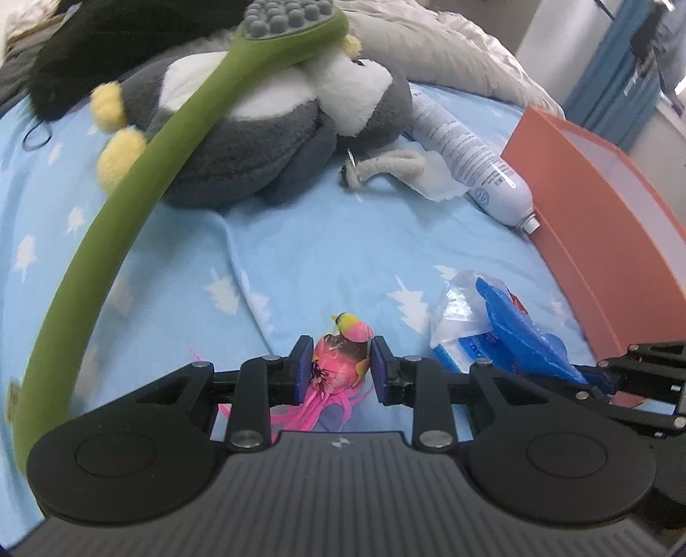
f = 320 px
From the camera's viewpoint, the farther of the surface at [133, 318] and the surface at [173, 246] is the surface at [173, 246].
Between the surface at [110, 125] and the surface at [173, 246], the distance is 12.9 centimetres.
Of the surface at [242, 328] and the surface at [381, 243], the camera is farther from the surface at [381, 243].
